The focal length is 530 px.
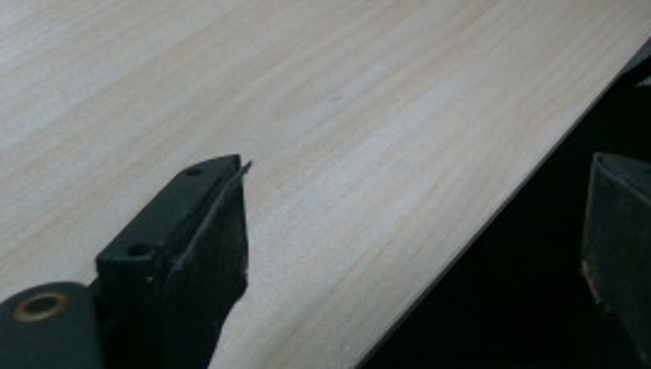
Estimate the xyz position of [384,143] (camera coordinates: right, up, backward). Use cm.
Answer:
(1.8, 1.2, -15.5)

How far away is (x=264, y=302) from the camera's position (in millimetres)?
134

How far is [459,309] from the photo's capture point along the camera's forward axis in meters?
0.136

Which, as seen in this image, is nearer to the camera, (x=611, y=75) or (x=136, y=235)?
(x=136, y=235)

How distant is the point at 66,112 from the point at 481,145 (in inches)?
4.85

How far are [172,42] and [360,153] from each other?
0.073 meters

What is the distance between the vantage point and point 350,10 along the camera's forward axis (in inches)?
7.07

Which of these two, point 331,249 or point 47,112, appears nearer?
point 331,249

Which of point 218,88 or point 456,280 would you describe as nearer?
point 456,280

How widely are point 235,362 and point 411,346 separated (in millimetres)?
42

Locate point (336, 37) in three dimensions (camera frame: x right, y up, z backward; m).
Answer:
(0.004, 0.050, -0.174)

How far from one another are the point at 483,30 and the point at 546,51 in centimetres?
2.3

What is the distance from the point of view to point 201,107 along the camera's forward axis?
0.528 ft

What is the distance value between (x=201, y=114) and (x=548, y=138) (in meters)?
0.106

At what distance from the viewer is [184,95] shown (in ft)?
0.534

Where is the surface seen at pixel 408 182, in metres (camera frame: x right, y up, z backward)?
(0.024, 0.001, -0.149)

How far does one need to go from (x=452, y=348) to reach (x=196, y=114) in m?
0.098

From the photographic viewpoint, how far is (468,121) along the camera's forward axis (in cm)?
15.8

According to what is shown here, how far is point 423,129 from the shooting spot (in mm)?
157

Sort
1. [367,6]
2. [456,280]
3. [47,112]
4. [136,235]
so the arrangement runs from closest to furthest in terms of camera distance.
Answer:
[136,235]
[456,280]
[47,112]
[367,6]

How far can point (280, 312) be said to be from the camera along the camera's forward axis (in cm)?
13.3

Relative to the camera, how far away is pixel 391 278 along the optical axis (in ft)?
0.446

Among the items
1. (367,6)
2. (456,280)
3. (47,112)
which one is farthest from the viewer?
(367,6)
